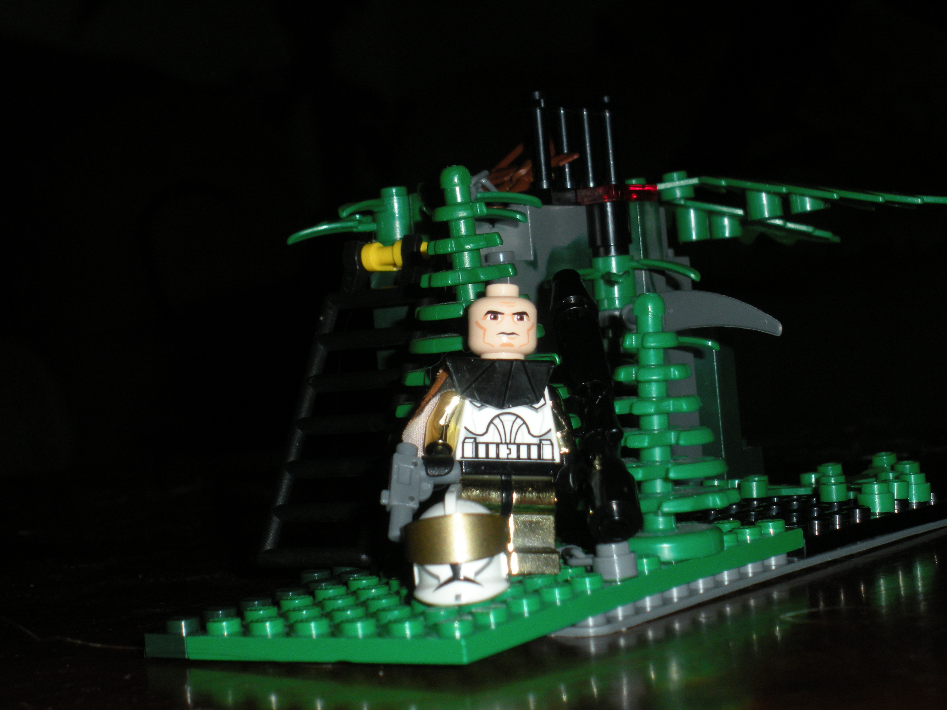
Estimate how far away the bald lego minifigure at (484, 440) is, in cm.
31.5
